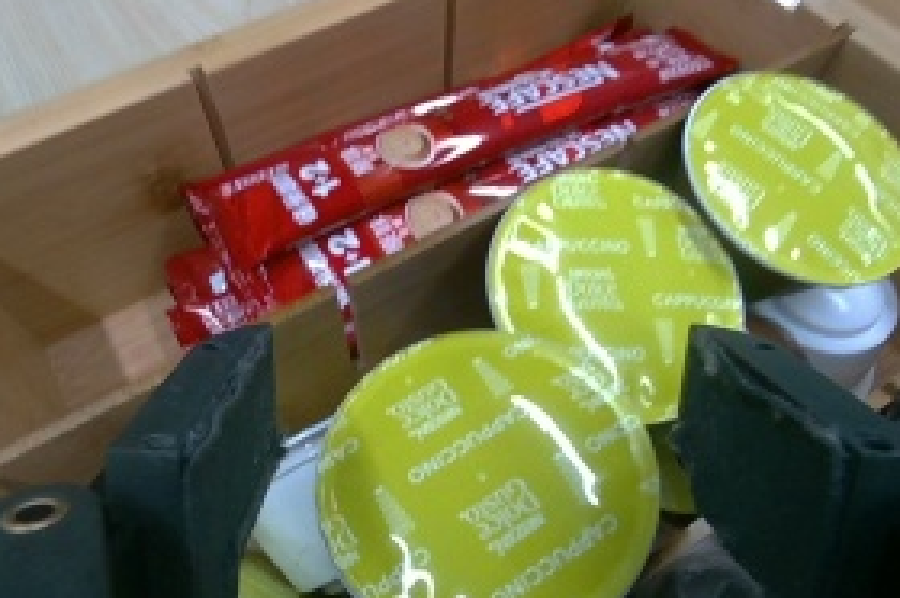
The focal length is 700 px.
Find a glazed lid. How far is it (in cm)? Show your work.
Pixel: (490, 477)
Opposite edges: (319, 493), (657, 493)
Size in the image = 657 - 319 = 338 px
Real size ≈ 5.1 cm
Depth = focal length × real size / size in the image = 700 × 5.1 / 338 = 10.6 cm
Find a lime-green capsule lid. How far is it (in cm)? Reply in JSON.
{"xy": [609, 271], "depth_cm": 13.5}
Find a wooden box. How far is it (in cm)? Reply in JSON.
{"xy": [14, 233], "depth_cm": 16.6}
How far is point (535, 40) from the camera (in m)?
0.212
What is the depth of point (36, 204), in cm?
16.3
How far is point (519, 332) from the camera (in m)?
0.129
